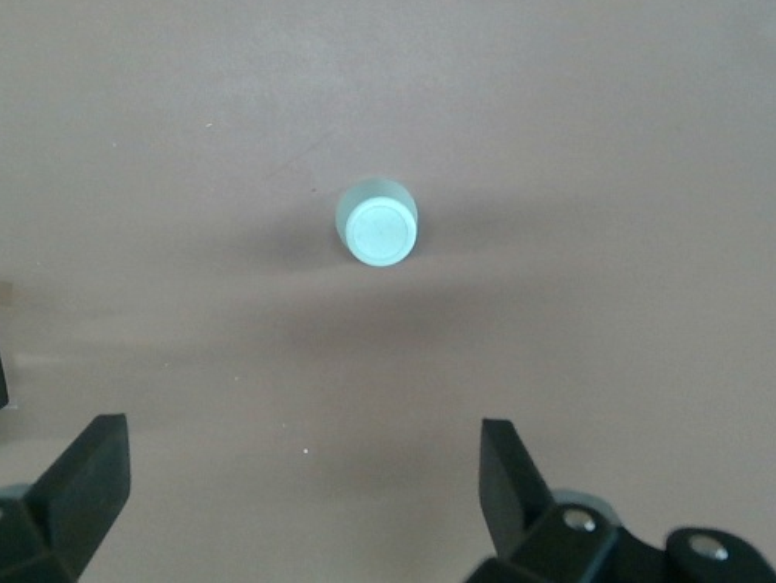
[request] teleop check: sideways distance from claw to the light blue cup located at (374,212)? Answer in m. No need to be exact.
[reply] 0.03 metres to the right
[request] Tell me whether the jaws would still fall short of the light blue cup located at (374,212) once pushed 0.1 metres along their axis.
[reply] yes
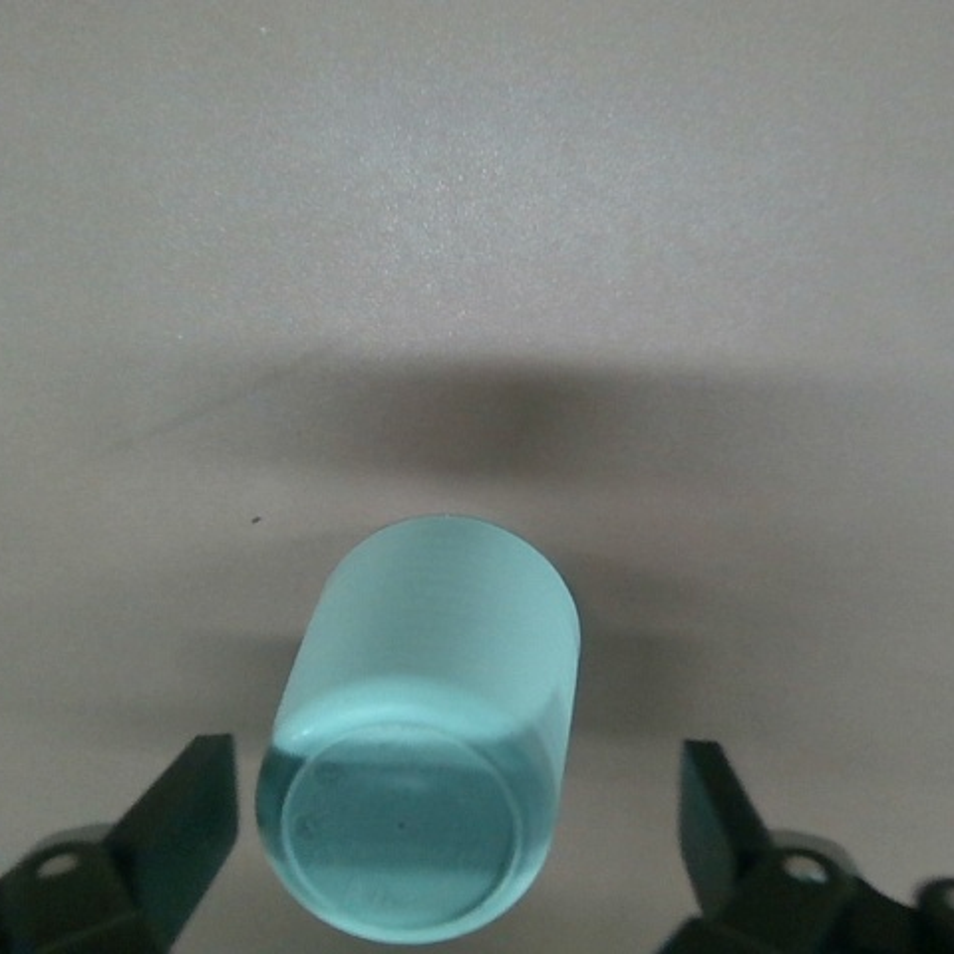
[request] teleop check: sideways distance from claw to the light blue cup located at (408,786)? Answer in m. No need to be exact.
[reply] 0.01 metres to the left
